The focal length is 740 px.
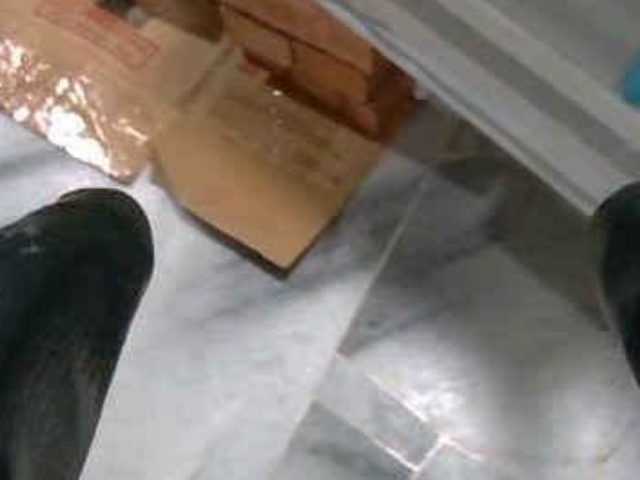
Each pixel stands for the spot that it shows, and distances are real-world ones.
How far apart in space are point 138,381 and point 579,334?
46.5cm

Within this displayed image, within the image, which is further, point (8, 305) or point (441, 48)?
point (441, 48)

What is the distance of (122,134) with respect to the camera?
2.923 feet

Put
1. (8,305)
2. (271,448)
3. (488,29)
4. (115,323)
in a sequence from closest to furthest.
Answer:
(8,305), (115,323), (488,29), (271,448)

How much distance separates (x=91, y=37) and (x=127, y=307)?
924 millimetres

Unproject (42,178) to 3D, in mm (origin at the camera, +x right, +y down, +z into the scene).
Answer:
(-334, -74, 885)

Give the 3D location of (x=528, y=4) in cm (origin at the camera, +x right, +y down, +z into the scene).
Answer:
(13.4, -15.2, 46.6)

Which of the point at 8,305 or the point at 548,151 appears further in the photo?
the point at 548,151

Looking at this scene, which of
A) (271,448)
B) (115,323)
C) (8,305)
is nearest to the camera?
(8,305)

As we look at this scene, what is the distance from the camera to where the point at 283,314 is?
807 millimetres

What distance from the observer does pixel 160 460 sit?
770 mm

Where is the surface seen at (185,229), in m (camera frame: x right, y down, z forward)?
(-0.154, -0.013, 0.848)

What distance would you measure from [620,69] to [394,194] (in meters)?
0.41

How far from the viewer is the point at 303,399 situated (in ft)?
2.55

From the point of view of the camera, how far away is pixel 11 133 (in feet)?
2.98

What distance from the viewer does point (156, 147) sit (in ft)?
2.86

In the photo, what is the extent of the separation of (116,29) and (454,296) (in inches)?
21.35

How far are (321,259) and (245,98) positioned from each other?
226 mm

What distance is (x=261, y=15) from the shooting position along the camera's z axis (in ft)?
2.52

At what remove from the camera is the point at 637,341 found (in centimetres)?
9.0

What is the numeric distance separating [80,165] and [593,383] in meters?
0.62

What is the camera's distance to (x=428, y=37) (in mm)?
505

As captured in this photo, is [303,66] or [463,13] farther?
[303,66]
